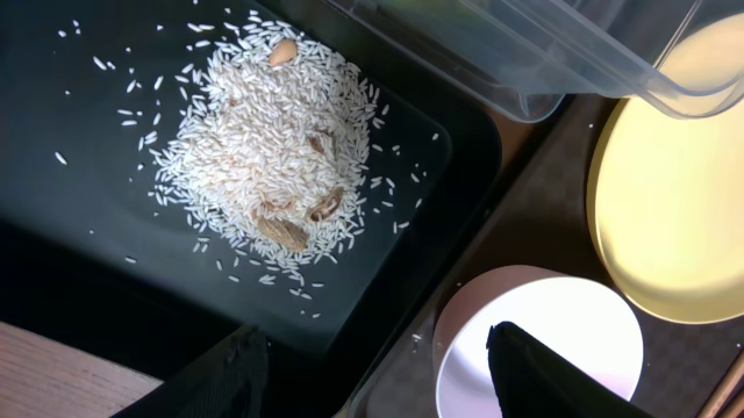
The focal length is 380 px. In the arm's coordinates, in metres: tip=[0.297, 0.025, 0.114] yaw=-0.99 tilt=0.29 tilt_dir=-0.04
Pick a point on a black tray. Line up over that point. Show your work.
Black tray: pixel (143, 312)
Spot straight below the gripper: (337, 222)
Error right in the image ≈ -0.105 m
Error up in the image ≈ -0.047 m
Image right, in the arm's axes = (cos(yaw), sin(yaw)) = (cos(-0.99), sin(-0.99)) = (0.549, -0.836)
Image up, in the arm's axes = (-sin(yaw), cos(yaw)) = (0.836, 0.549)
Move = error right × image right + error up × image up = -0.105 × (0.549, -0.836) + (-0.047) × (0.836, 0.549) = (-0.097, 0.062) m
Target = tip + move = (0.297, 0.025) + (-0.097, 0.062) = (0.200, 0.087) m
Distance to move = √((-0.097)² + 0.062²) = 0.115 m
Lined up already (within 0.02 m)? 0.115 ≥ 0.02, so no
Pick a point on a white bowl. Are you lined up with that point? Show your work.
White bowl: pixel (566, 309)
Spot straight below the gripper: (337, 222)
Error right in the image ≈ 0.137 m
Error up in the image ≈ -0.054 m
Image right, in the arm's axes = (cos(yaw), sin(yaw)) = (cos(-0.99), sin(-0.99)) = (0.549, -0.836)
Image up, in the arm's axes = (-sin(yaw), cos(yaw)) = (0.836, 0.549)
Move = error right × image right + error up × image up = 0.137 × (0.549, -0.836) + (-0.054) × (0.836, 0.549) = (0.030, -0.144) m
Target = tip + move = (0.297, 0.025) + (0.030, -0.144) = (0.327, -0.119) m
Distance to move = √(0.030² + (-0.144)²) = 0.147 m
Lined up (within 0.02 m)? 0.147 ≥ 0.02, so no
